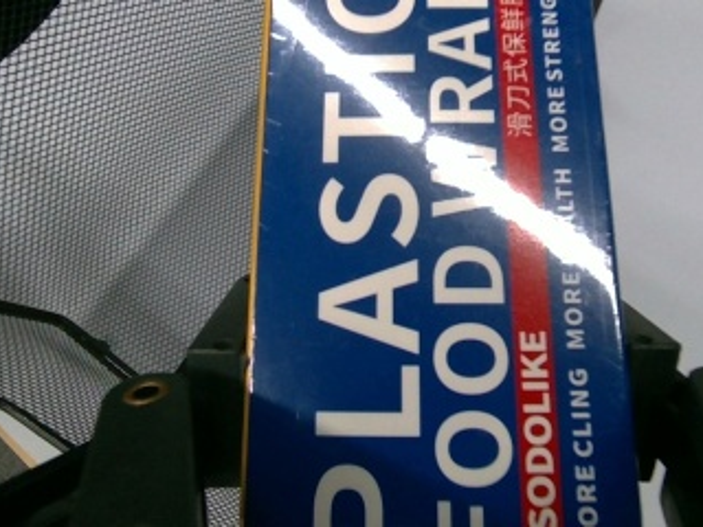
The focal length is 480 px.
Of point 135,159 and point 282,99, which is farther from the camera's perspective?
point 135,159

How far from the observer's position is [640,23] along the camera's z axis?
0.911 ft

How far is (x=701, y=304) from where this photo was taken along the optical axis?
22.9 cm

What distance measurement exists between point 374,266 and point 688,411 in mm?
47

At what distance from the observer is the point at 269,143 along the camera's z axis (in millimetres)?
70

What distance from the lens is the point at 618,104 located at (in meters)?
0.266

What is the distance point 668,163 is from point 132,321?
0.313 meters

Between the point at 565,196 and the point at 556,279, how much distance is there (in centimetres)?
1.2

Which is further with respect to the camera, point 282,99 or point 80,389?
point 80,389

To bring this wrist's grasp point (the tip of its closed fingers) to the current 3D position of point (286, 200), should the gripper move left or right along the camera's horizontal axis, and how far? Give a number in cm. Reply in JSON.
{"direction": "left", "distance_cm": 2.2}

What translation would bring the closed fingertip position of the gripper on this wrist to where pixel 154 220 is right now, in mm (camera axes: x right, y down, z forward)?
(-134, -33, 187)

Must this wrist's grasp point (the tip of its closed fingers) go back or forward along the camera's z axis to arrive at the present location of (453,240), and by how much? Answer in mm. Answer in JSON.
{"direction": "back", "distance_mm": 48}

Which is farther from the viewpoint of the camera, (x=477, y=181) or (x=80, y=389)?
(x=80, y=389)

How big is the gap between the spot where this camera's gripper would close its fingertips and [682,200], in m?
0.213

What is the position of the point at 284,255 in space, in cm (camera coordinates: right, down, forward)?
(-0.9, -0.1, 6.6)

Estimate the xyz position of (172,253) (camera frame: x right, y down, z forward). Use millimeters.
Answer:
(-106, -6, 290)

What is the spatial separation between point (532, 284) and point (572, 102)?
2.7 centimetres

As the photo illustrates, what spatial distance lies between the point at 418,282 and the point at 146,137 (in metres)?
0.288

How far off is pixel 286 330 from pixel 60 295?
28.2cm

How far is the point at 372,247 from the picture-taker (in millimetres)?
65

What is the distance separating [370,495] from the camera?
0.058 metres

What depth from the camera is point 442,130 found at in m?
0.068

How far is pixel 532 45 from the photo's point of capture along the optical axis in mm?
69

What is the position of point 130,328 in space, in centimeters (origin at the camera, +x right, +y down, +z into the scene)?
(-12.7, 3.8, 28.1)

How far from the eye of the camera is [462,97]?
0.068 meters
